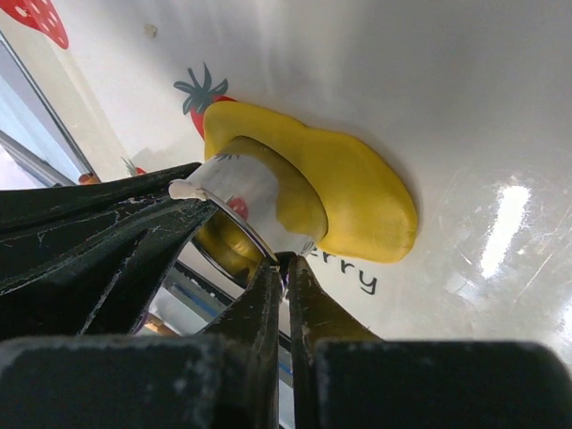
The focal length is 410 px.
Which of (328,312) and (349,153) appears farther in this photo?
(349,153)

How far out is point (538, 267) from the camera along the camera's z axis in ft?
0.345

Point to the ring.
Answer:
[249, 189]

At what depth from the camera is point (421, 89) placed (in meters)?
0.091

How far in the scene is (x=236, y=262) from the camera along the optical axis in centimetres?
17.4

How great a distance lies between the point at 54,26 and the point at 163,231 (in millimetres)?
129

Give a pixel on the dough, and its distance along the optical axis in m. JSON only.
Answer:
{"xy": [358, 195], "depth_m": 0.127}

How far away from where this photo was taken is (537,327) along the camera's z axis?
0.122 meters

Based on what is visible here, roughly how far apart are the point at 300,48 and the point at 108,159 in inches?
9.64

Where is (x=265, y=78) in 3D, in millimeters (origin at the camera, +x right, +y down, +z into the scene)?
(-6, -42, 123)

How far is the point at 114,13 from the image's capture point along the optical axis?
0.503 feet

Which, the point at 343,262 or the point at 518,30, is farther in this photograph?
the point at 343,262

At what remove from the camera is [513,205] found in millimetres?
97

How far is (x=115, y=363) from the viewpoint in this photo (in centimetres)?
3.3

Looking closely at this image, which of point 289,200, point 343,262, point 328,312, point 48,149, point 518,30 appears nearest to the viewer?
point 518,30

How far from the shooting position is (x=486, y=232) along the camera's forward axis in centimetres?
10.8

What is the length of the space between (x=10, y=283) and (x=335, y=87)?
4.16 inches

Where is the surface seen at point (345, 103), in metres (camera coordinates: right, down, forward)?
(0.016, -0.030, 0.109)

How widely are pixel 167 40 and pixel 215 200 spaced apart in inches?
2.41
